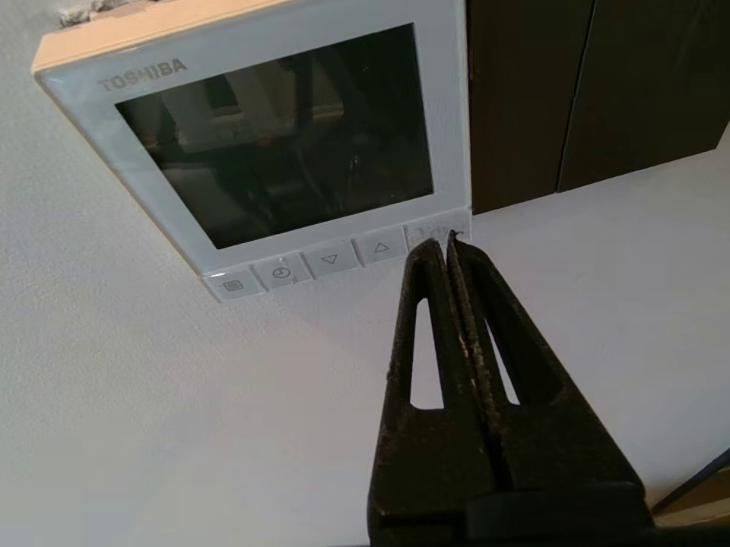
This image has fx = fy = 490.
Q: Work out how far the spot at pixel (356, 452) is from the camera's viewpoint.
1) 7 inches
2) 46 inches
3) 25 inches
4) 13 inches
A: 4)
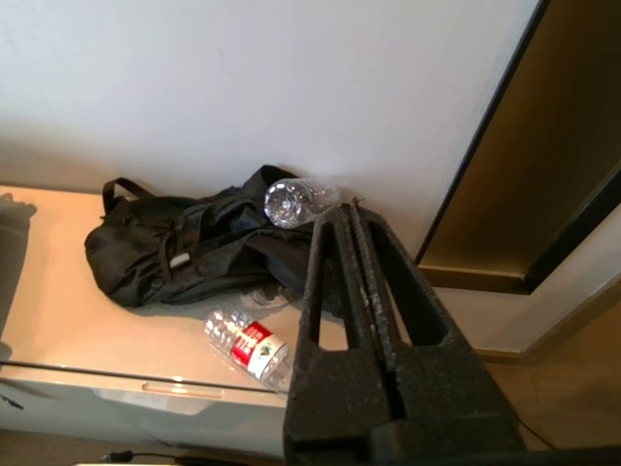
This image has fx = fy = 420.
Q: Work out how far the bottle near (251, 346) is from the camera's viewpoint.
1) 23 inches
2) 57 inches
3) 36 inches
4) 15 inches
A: 1)
